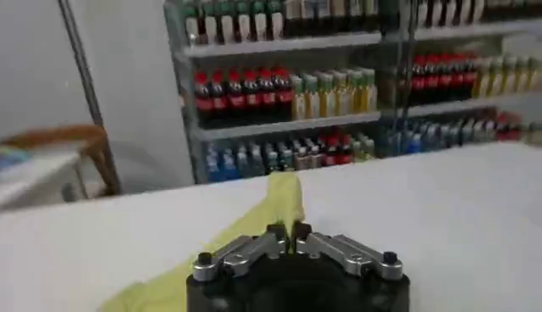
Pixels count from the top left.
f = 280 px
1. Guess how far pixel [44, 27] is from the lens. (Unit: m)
1.53
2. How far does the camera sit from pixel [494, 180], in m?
0.50
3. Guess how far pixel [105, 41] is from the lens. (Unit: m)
1.59
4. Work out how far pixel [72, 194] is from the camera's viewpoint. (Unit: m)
0.87
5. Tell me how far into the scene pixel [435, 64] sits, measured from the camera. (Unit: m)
1.38
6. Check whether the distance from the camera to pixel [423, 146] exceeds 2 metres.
No.
